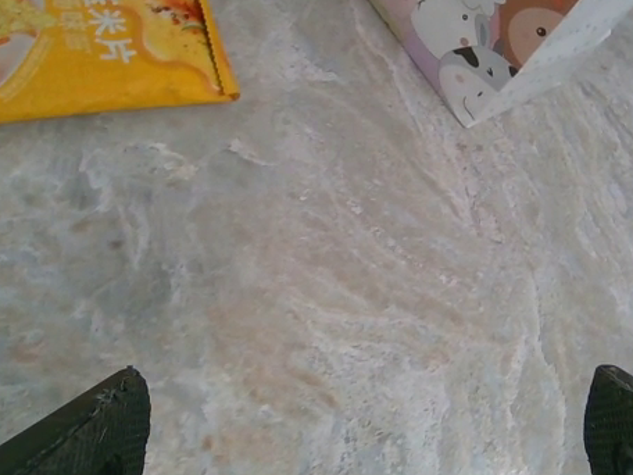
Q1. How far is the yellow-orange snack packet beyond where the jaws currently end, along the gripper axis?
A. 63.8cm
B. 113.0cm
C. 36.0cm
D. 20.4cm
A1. D

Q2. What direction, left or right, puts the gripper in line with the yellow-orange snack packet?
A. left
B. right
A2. A

